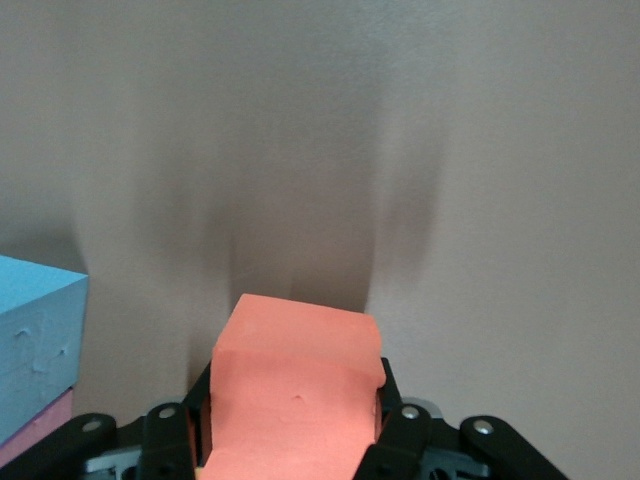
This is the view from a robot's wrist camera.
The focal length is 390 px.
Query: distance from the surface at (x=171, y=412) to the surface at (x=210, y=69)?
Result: 5.7 in.
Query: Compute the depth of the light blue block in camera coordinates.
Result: 6.6 in.
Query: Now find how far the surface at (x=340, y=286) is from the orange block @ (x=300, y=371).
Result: 2.8 in.
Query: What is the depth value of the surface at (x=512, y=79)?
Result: 6.9 in.
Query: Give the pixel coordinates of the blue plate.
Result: No blue plate in this image.
